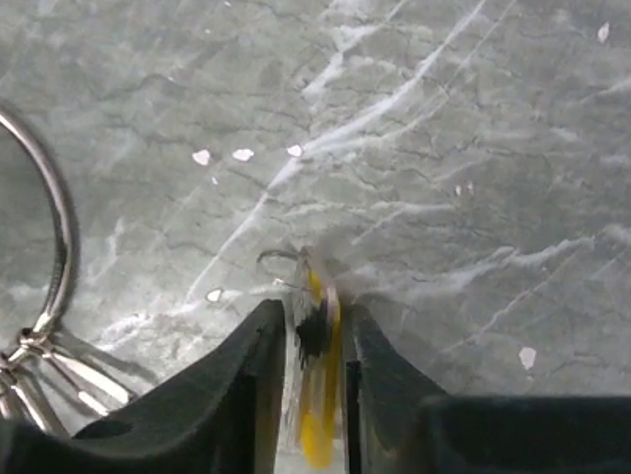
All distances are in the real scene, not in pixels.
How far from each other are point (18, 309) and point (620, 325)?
6.17 inches

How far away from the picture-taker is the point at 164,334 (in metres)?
0.165

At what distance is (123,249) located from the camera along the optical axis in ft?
0.540

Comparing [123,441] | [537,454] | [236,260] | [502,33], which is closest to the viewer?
[537,454]

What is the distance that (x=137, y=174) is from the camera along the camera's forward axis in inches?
6.33

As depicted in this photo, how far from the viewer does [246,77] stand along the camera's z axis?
15.1cm

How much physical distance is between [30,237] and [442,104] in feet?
0.376

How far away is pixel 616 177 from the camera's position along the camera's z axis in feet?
0.444

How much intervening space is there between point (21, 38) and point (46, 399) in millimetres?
98

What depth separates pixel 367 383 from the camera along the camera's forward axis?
3.64 inches

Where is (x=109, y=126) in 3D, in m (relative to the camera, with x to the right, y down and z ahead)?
(-0.053, -0.028, 0.161)

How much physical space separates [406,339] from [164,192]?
0.071 meters

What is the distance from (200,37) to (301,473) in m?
0.114

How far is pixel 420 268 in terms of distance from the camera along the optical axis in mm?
148

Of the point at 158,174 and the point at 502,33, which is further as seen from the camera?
the point at 158,174

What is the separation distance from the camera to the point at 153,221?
16.2 cm

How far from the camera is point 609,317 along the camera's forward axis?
0.457 ft

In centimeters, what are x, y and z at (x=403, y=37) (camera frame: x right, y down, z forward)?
(2.0, -4.6, 14.2)

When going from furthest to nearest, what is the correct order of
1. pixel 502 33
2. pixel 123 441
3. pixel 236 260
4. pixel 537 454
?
pixel 236 260 > pixel 502 33 > pixel 123 441 > pixel 537 454

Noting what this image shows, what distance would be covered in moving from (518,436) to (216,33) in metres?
0.138

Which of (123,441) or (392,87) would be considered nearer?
(123,441)

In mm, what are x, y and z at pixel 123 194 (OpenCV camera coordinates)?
(-50, -11, 163)

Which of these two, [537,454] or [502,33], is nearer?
[537,454]
